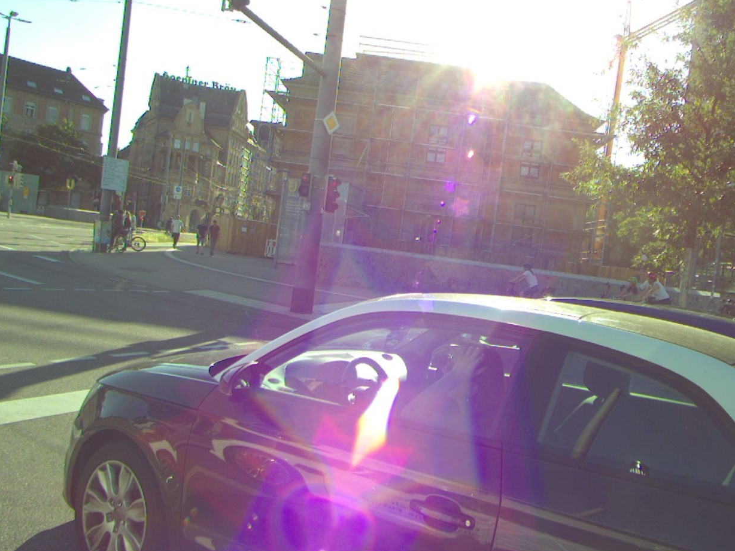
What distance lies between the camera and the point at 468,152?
118 feet

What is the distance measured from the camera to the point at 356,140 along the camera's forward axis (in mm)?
37724

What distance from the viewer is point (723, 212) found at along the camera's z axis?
8194 mm

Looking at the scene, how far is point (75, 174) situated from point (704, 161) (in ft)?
270

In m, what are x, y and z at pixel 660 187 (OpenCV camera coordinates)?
(4.54, -1.31, 8.73)

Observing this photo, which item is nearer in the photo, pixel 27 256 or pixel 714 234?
pixel 714 234

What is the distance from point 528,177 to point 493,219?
3.47 m

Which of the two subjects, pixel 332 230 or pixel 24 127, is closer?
pixel 332 230

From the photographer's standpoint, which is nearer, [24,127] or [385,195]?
[385,195]

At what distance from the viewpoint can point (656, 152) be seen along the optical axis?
28.9 ft

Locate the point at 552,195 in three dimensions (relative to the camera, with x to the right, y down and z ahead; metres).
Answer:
(11.60, -4.78, 35.96)

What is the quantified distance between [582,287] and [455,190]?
59.5 feet

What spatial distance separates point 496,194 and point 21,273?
1107 inches

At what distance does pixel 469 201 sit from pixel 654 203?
27538 millimetres

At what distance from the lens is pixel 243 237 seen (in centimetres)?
3530

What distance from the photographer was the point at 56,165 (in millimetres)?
77580

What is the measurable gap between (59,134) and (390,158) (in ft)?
184

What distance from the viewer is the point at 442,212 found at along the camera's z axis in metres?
36.0

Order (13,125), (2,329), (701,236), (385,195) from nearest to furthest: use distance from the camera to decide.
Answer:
(2,329), (701,236), (385,195), (13,125)

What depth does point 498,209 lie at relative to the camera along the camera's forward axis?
3747 centimetres

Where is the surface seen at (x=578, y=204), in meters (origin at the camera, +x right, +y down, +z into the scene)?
(13.61, -4.39, 36.85)

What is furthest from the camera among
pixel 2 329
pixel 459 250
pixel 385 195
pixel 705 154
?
pixel 385 195

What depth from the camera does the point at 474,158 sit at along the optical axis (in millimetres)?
36756
